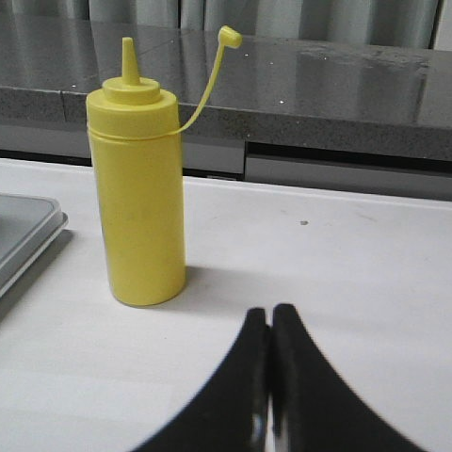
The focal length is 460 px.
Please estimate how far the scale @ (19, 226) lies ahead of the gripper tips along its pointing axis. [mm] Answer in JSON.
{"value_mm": 271}
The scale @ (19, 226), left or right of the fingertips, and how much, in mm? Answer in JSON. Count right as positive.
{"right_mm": -219}
